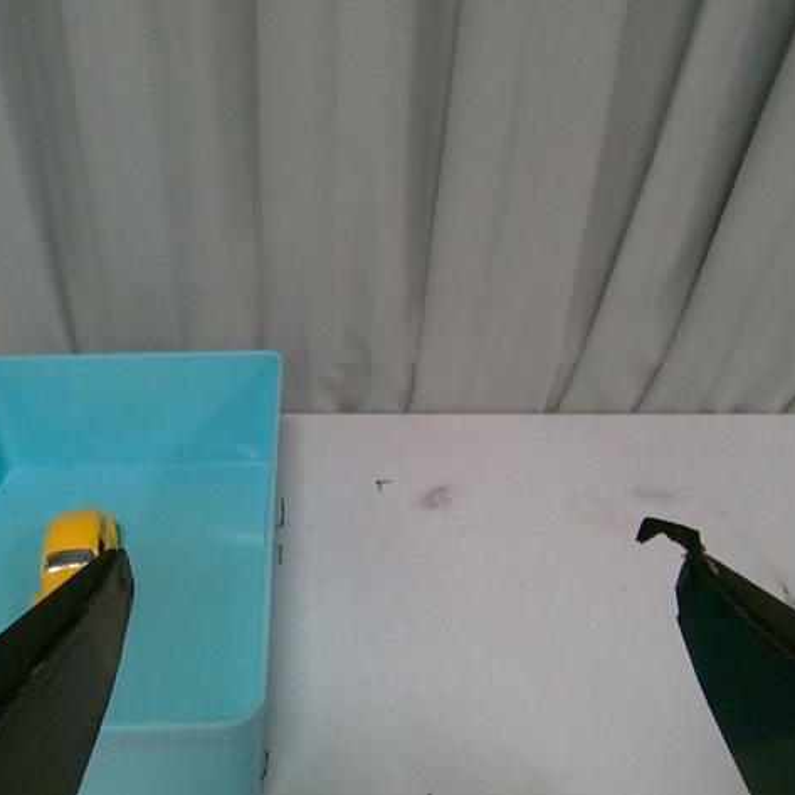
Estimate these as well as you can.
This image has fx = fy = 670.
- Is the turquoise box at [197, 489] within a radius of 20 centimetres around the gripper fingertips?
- no
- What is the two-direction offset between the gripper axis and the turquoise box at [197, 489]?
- left 11.1 centimetres / down 24.2 centimetres
